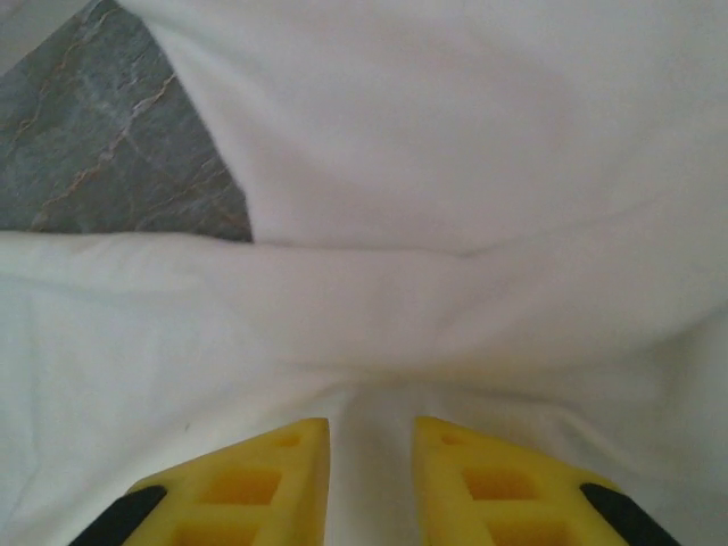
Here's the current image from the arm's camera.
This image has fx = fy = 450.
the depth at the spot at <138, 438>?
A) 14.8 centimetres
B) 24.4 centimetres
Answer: A
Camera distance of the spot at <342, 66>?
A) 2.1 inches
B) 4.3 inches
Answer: B
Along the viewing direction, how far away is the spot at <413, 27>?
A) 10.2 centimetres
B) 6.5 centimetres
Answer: A
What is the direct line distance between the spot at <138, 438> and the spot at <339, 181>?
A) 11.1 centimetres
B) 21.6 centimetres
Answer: A
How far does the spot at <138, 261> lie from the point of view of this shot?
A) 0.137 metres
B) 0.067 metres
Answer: A
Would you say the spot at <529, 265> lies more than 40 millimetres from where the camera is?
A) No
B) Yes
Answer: B
